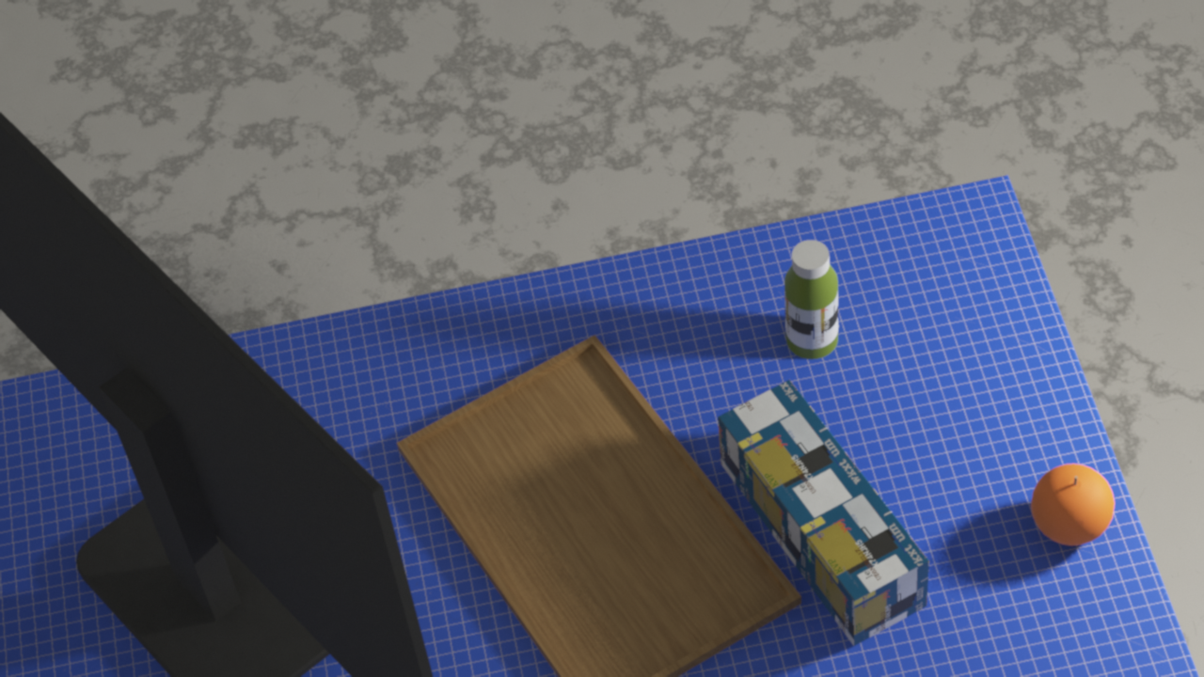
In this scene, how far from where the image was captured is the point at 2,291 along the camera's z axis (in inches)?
83.52

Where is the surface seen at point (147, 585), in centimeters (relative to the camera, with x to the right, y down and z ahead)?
(-36.6, 19.9, 211.8)

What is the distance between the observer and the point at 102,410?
82.23 inches

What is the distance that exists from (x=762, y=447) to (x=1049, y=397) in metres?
0.262

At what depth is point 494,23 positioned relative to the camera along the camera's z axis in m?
3.358

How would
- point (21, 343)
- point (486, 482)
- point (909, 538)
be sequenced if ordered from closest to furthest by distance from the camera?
1. point (909, 538)
2. point (486, 482)
3. point (21, 343)

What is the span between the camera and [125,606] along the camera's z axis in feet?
6.916

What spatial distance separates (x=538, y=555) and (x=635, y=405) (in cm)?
16.2

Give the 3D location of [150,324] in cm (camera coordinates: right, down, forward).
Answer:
(-30.5, -0.9, 177.8)

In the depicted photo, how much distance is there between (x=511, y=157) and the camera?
10.582ft

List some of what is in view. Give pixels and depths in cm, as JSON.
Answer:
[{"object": "tray", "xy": [597, 522], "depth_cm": 212.9}, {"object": "box", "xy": [823, 512], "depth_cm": 203.8}]

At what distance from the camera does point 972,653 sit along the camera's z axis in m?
2.036

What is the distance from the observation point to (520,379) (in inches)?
86.92

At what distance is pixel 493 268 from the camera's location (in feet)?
10.257

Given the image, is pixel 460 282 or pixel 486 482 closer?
pixel 486 482

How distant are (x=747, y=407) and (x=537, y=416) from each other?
19.4cm

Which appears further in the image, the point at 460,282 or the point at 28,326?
the point at 460,282

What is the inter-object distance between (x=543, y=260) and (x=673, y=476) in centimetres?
100.7
